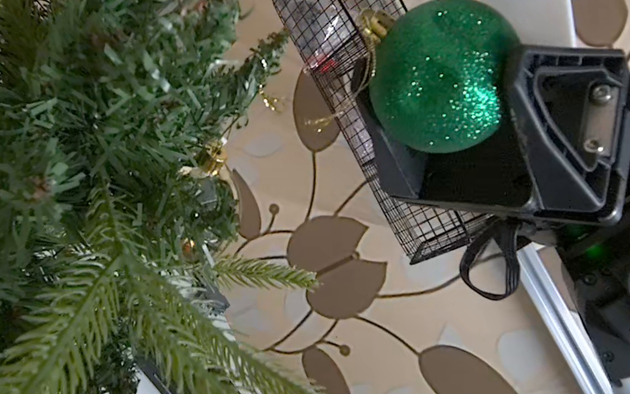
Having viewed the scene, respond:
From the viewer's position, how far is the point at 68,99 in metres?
0.165

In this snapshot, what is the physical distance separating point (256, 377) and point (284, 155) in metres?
0.658

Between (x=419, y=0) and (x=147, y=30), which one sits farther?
(x=419, y=0)

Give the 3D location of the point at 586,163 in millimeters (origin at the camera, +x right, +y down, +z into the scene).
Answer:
(113, -14, 252)

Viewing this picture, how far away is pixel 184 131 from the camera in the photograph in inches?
7.56

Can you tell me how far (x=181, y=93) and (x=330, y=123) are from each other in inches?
24.26

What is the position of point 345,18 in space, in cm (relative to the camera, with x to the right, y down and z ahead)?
(2.7, -18.0, 57.1)

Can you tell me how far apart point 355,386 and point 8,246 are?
0.747 meters

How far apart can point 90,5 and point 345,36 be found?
0.433 m

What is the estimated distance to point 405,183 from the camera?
0.958ft

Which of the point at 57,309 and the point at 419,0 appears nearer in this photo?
the point at 57,309

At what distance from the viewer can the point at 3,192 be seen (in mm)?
117

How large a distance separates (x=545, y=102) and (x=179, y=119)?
15.8 cm

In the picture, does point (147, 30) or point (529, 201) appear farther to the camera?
point (529, 201)

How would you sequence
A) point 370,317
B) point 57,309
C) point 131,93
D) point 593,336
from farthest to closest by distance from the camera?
point 370,317 > point 593,336 > point 131,93 > point 57,309

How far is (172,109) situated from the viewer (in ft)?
0.564

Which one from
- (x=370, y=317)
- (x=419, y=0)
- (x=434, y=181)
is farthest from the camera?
(x=370, y=317)

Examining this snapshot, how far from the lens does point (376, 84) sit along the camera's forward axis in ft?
0.773

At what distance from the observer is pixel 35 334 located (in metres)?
0.109

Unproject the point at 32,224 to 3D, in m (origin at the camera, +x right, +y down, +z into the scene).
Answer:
(-0.078, 0.007, 0.127)

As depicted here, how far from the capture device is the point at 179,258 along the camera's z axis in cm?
19.0

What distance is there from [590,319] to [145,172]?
0.301 meters

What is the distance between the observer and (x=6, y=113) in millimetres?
155
